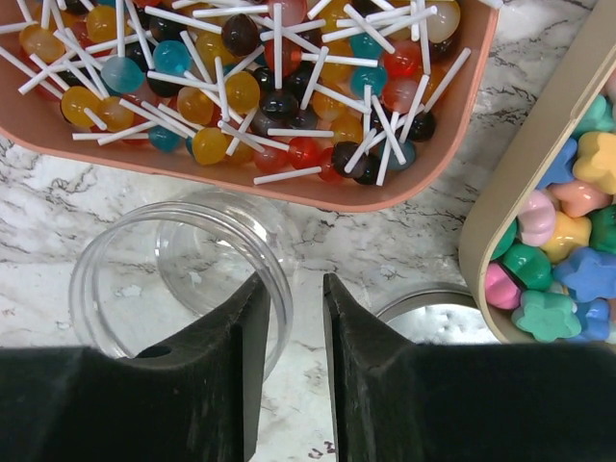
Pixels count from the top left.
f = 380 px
Q: Please verify whether the lens is less than 0.4 m from pixel (381, 191).
A: Yep.
Q: Quick one: depth of pixel (565, 76)? Reply in plain English.
A: The distance from the camera to pixel (565, 76) is 0.134 m.
Q: Is pixel (259, 367) farther from the camera than pixel (330, 77)?
A: Nope.
